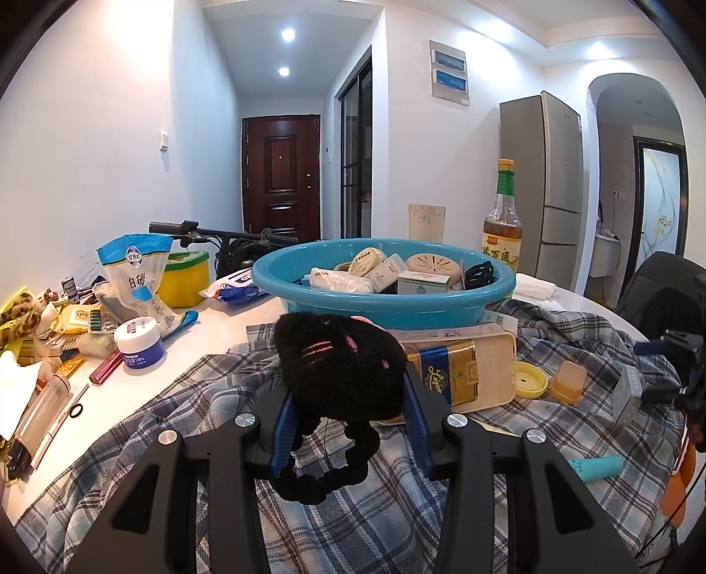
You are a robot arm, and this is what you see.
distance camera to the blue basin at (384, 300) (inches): 8
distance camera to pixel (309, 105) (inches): 130
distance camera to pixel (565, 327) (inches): 12
